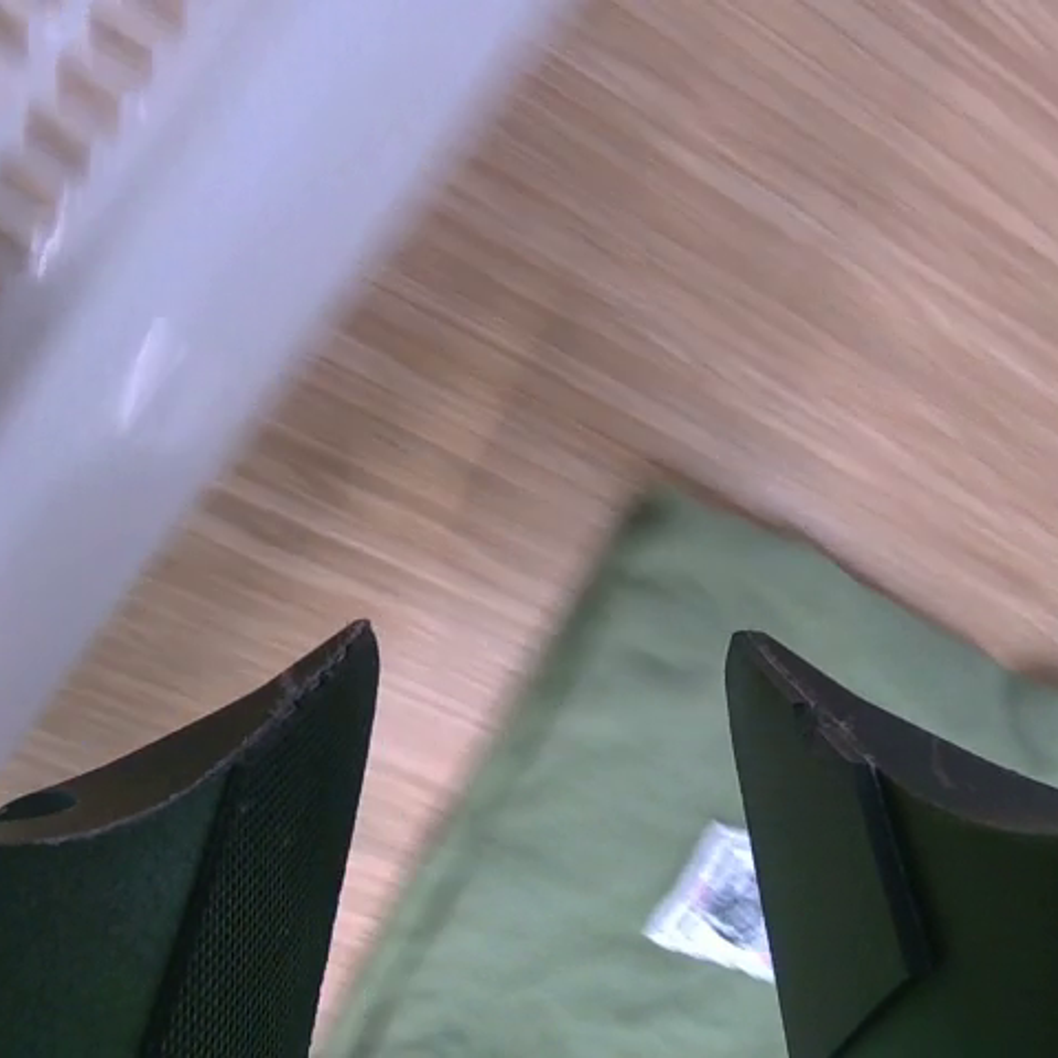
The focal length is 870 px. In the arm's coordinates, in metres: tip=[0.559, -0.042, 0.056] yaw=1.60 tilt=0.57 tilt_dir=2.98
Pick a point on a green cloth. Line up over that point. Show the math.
Green cloth: at (514, 953)
Going straight down, the gripper lands at: (538, 566)
Error right in the picture ≈ -0.007 m
Error up in the picture ≈ -0.107 m
Picture right, in the arm's axes = (cos(yaw), sin(yaw)) = (cos(1.60), sin(1.60)) = (-0.029, 1.000)
Picture up, in the arm's axes = (-sin(yaw), cos(yaw)) = (-1.000, -0.029)
Move = error right × picture right + error up × picture up = -0.007 × (-0.029, 1.000) + (-0.107) × (-1.000, -0.029) = (0.107, -0.004) m
New position = tip + move = (0.559, -0.042) + (0.107, -0.004) = (0.666, -0.046) m
Length of the move = √(0.107² + (-0.004)²) = 0.107 m
Already lined up (within 0.02 m)? 0.107 ≥ 0.02, so no
